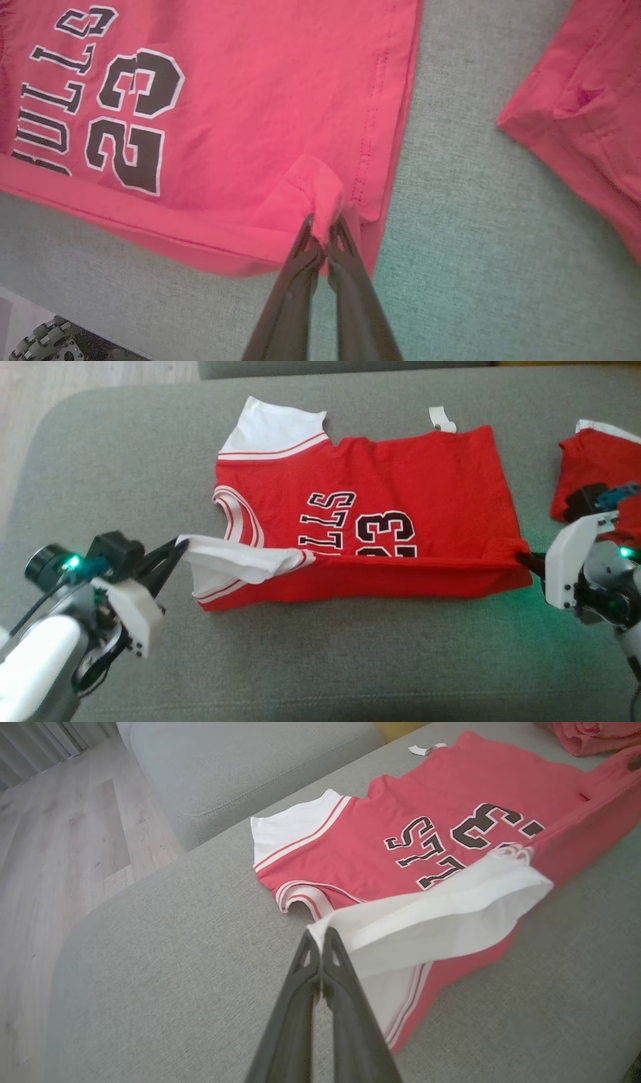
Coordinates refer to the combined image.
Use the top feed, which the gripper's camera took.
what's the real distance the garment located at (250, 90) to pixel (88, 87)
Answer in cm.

The distance is about 13.9 cm.

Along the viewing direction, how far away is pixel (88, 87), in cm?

Roughly 18.2 cm from the viewpoint.

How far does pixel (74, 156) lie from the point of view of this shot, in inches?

That's 7.1 in.

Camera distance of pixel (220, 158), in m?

Roughly 0.158 m.

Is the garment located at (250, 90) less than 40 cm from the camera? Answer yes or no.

yes

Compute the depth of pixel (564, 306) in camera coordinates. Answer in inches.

About 4.9 in from the camera.

